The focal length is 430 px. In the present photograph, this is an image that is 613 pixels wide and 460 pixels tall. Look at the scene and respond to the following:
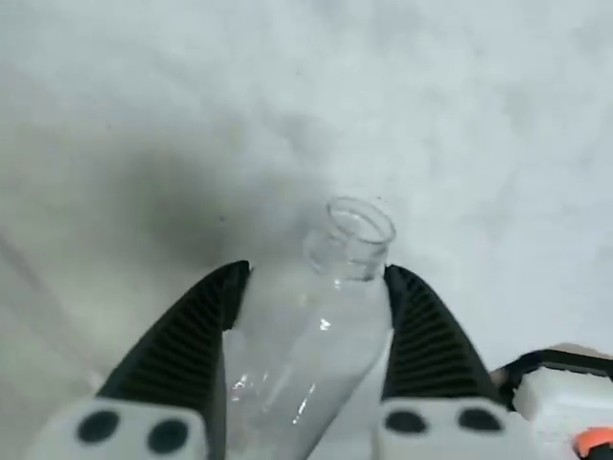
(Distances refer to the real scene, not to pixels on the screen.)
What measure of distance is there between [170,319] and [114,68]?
2.35 inches

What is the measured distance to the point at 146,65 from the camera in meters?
0.10

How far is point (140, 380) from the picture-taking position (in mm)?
86

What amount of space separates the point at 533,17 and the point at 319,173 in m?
0.07

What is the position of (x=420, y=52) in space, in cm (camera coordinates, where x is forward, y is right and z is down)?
(10.9, 2.6, -4.5)

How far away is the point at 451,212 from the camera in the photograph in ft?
0.47

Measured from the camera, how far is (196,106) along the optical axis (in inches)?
4.24

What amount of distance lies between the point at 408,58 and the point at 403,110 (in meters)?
0.01

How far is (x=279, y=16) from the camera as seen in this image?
0.326 feet

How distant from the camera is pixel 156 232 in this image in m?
0.13

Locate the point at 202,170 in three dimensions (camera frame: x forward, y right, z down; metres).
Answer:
(0.118, -0.031, -0.016)

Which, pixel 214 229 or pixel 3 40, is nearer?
pixel 3 40

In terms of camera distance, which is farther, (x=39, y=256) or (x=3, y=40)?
(x=39, y=256)

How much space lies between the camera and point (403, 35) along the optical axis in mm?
106

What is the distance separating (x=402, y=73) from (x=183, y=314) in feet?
0.27

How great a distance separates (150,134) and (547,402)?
198 millimetres

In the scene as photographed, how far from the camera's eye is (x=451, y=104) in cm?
11.9

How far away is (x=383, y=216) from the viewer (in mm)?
140

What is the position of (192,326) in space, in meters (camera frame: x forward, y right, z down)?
(0.103, -0.029, 0.023)

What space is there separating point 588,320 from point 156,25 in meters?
0.21
